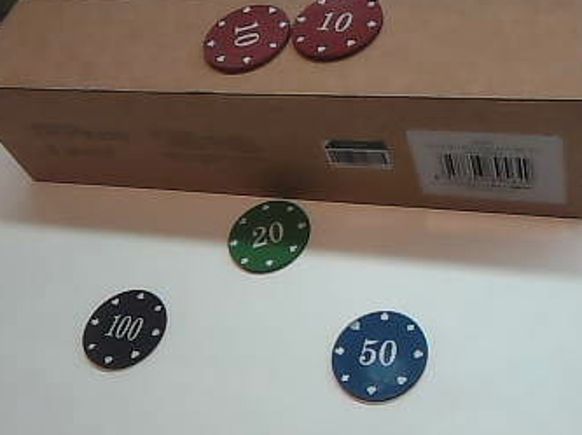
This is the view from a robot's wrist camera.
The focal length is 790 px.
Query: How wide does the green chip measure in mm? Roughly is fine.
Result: 38 millimeters
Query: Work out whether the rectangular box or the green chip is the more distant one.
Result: The green chip
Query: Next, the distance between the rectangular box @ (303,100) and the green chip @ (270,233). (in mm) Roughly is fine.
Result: 73 millimeters
